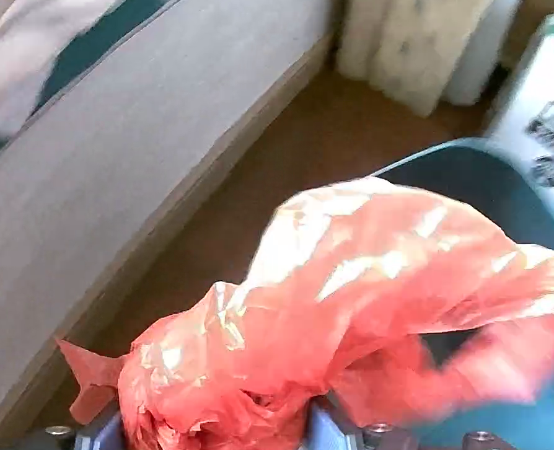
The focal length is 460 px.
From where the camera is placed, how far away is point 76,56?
21.6 cm

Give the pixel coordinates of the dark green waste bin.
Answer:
(496, 175)

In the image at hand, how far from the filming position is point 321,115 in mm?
747

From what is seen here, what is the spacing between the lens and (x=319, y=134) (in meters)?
0.726

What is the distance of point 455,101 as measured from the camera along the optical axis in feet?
2.678

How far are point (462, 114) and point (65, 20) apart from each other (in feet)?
2.594

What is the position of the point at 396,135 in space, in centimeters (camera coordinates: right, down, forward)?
(20.1, -15.3, 75.5)

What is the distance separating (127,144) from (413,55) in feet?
1.608

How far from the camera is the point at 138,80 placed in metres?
0.339

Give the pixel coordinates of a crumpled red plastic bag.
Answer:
[378, 280]

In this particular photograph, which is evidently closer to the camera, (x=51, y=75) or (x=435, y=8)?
(x=51, y=75)

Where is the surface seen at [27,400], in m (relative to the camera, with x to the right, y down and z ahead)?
(-0.272, 0.185, 0.428)

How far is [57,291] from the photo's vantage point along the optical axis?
1.301 ft

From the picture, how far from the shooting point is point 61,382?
483 millimetres

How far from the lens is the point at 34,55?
160 mm

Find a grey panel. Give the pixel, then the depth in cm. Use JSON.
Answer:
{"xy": [100, 162], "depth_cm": 35.6}

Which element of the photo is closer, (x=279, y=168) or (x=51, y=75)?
(x=51, y=75)

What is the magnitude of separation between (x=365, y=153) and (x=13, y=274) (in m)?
0.554

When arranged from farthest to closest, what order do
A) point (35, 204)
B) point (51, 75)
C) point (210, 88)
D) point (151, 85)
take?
point (210, 88)
point (151, 85)
point (35, 204)
point (51, 75)

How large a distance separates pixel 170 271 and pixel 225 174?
0.161 m
